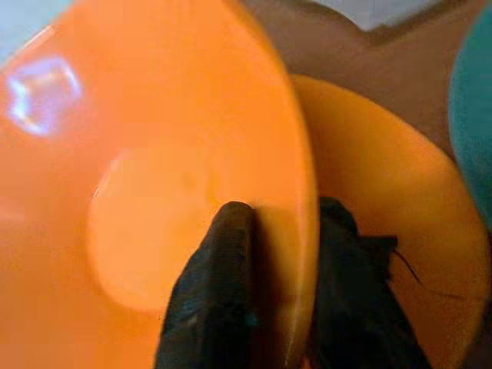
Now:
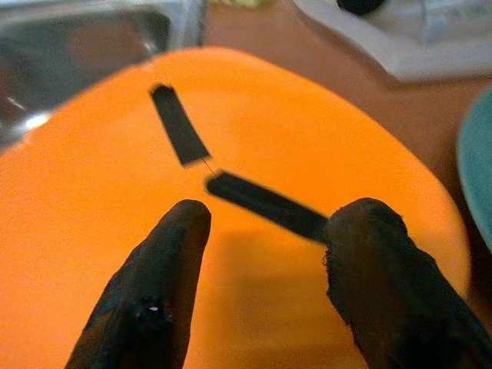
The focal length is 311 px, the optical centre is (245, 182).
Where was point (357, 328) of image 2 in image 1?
on the gripper
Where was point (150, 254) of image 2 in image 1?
on the gripper
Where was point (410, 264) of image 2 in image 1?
on the gripper
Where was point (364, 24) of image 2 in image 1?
out of view
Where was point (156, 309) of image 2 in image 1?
on the gripper
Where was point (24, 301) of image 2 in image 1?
out of view
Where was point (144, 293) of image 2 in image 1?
on the gripper
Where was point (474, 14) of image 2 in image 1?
out of view
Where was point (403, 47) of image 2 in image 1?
out of view
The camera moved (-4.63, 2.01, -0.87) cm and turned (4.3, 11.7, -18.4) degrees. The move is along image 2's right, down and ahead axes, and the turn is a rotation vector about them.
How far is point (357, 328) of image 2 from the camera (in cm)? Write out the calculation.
Match in image 1: it moves with the camera, so can't triangulate
Estimated depth ~ 8.1 cm
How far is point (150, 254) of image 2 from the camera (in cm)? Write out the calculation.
Match in image 1: it moves with the camera, so can't triangulate
Estimated depth ~ 7.1 cm
